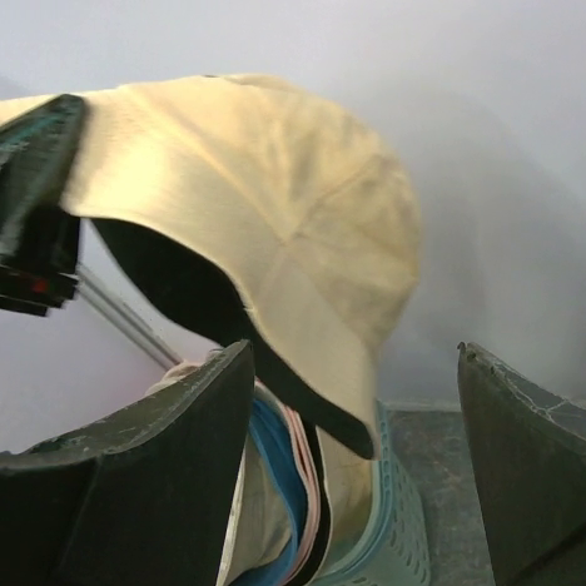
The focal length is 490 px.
To grasp the tan hat @ (x=284, y=200), the jaws have to slide left.
The remaining forward travel before the fingers are even with the tan hat @ (x=284, y=200) is eleven centimetres.
